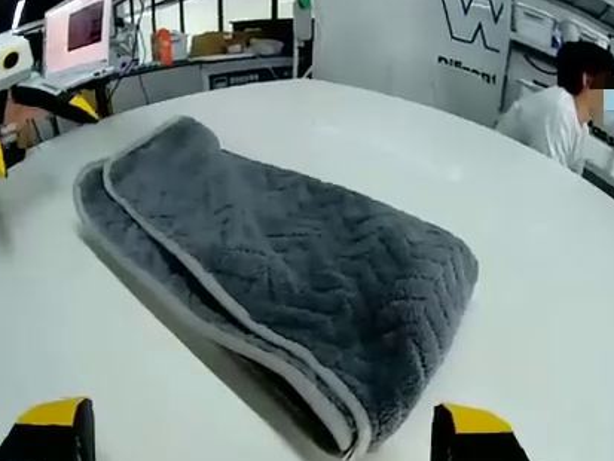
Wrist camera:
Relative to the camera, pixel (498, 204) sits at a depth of 38.8 centimeters.
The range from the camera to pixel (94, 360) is 15.3 centimeters.
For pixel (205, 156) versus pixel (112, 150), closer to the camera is pixel (205, 156).
